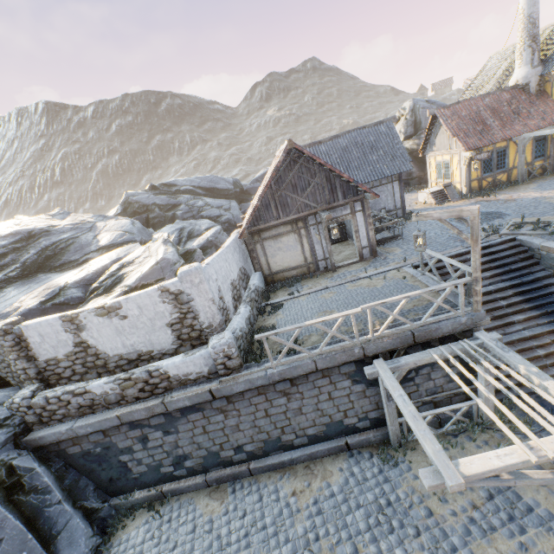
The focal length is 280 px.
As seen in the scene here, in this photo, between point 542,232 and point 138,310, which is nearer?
point 138,310

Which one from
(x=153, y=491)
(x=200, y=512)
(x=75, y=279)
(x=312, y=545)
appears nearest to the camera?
(x=312, y=545)

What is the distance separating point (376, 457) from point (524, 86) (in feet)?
78.2

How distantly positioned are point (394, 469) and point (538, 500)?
307 cm

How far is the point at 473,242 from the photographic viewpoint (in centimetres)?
707

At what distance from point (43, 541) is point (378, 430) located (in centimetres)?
972

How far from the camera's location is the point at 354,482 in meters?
7.75

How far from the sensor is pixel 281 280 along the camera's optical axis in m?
13.6

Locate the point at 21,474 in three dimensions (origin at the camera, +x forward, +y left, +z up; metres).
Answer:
(7.75, 7.15, -5.53)

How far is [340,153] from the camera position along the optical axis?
17.4m

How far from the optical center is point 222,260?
10.3 m

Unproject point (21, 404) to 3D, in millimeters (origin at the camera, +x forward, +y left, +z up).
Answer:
(8195, 7568, -3778)

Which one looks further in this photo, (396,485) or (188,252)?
(188,252)

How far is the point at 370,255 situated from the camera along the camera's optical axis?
526 inches

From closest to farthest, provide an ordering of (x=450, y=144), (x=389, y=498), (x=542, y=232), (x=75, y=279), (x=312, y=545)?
1. (x=312, y=545)
2. (x=389, y=498)
3. (x=542, y=232)
4. (x=75, y=279)
5. (x=450, y=144)

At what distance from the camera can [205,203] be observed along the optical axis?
91.5ft

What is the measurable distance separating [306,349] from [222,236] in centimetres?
1507

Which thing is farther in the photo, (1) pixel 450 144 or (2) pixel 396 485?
(1) pixel 450 144

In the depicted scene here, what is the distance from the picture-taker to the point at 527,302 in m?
10.0

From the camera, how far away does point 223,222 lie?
26281 mm

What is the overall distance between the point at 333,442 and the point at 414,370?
3334 mm

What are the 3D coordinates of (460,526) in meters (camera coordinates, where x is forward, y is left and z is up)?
(6.32, -4.18, -5.70)

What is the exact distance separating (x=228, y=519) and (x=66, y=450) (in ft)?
18.0
